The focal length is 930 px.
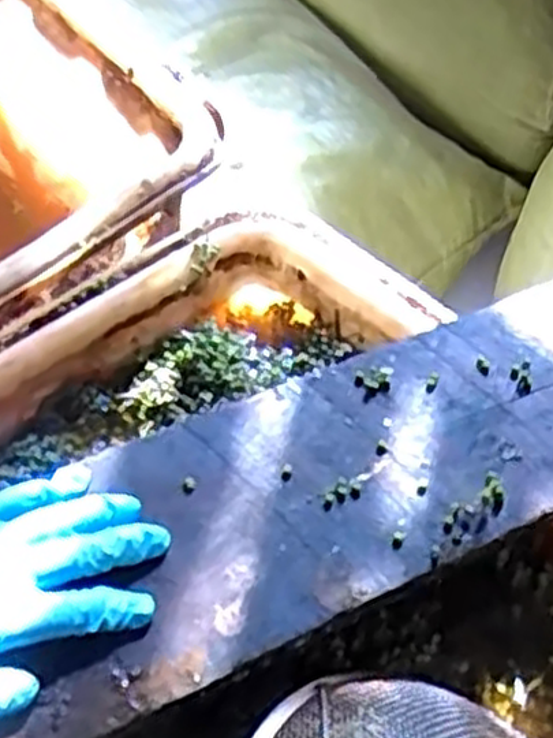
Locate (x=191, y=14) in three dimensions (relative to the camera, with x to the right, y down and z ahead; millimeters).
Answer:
(-105, -437, 1115)

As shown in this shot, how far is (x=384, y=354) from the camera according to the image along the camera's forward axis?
23.15 inches

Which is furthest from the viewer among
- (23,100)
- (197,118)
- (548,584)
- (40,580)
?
(23,100)

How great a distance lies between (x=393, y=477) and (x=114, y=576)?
0.538 feet

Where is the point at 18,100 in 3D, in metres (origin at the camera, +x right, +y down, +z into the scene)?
(-0.282, -0.294, 1.009)

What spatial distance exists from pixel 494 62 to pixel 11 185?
592 millimetres

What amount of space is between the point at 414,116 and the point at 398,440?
64.1cm

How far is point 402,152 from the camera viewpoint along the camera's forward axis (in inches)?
40.14

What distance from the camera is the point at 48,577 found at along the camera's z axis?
0.483 metres

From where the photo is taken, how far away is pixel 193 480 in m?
0.538

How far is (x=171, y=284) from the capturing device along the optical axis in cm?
64.8

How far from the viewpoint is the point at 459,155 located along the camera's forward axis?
1.094m

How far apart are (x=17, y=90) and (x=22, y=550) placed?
66.2 centimetres

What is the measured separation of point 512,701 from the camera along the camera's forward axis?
559 millimetres

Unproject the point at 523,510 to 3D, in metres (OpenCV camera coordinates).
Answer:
(0.141, 0.080, 0.536)

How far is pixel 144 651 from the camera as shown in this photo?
49.2cm

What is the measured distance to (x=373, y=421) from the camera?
0.564 m

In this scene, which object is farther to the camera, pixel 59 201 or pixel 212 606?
pixel 59 201

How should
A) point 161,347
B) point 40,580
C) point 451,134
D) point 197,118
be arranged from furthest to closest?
1. point 451,134
2. point 197,118
3. point 161,347
4. point 40,580

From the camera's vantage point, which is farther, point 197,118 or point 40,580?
point 197,118

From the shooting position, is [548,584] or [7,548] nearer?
[7,548]

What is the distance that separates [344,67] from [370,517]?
2.369 feet

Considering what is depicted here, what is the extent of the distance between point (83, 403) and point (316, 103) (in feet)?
1.780
